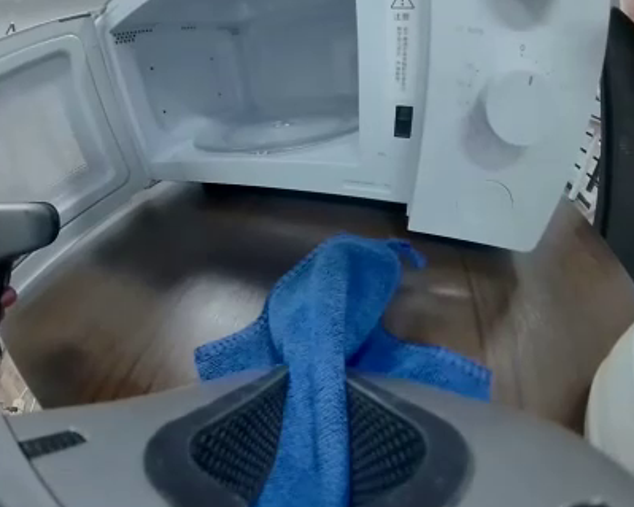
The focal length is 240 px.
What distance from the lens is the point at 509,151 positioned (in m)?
0.11

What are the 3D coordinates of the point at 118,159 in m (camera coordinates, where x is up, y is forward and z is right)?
(0.118, 0.237, -0.249)

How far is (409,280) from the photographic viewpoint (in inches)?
6.05

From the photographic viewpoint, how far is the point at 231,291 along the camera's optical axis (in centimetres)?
15.9

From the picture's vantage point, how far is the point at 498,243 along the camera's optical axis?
0.477 feet

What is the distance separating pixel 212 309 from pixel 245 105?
430mm

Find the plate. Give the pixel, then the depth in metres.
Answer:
(275, 137), 0.267 metres

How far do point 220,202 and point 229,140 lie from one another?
0.10 m

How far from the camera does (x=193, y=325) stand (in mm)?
141

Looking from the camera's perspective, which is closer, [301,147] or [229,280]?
[229,280]

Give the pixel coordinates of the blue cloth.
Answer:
(317, 320)

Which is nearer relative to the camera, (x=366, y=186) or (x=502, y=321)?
(x=502, y=321)

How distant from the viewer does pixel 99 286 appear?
17.1 centimetres

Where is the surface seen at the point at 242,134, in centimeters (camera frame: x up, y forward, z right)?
(16.5, 30.2, -10.3)

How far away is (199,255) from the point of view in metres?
0.19

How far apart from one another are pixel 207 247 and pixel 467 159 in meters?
0.20

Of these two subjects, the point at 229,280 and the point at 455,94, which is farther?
the point at 229,280

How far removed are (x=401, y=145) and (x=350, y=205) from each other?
76 mm

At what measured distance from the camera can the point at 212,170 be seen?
0.25 m
